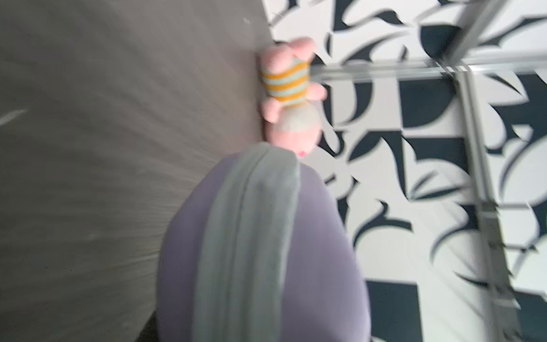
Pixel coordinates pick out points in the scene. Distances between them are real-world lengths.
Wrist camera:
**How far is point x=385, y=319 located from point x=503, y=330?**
0.213m

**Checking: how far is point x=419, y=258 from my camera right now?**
0.764m

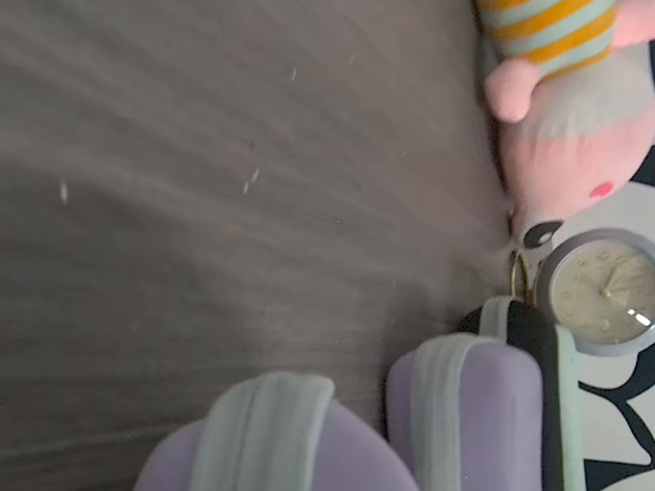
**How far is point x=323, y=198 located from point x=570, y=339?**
0.259m

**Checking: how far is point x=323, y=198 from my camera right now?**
0.179m

